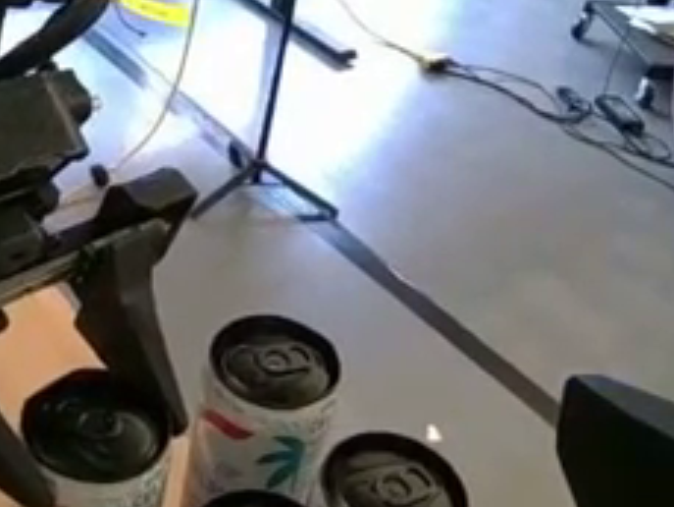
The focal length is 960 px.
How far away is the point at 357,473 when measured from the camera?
35.9 cm

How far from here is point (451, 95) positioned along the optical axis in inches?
129.52

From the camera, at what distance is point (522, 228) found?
8.913 ft

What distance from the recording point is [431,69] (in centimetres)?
343.7

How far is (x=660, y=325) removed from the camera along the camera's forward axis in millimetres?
2487

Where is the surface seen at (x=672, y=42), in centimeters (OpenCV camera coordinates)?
(115.0, -73.9, 354.2)

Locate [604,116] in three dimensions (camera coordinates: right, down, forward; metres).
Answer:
(0.875, -0.460, 3.359)

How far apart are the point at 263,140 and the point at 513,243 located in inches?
28.52

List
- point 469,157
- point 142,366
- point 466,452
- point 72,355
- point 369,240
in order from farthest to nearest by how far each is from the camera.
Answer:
1. point 469,157
2. point 369,240
3. point 466,452
4. point 72,355
5. point 142,366

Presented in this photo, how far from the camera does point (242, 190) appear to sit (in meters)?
2.580

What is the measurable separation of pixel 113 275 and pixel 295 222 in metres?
2.141

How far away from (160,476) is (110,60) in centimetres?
283.9

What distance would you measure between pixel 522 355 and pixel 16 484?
203.9cm

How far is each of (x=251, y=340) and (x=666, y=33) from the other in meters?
3.468

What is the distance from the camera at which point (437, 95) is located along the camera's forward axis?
10.723 ft

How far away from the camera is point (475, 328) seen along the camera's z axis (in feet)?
7.603

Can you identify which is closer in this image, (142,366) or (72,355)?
(142,366)

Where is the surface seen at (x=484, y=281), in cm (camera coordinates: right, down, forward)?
(35.5, 6.9, 247.6)

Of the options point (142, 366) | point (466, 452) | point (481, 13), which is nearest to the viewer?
point (142, 366)

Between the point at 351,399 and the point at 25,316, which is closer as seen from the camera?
the point at 25,316

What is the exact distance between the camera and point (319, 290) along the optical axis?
2.312 meters

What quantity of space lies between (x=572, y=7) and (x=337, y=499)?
13.320 feet

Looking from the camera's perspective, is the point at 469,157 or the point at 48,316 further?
the point at 469,157
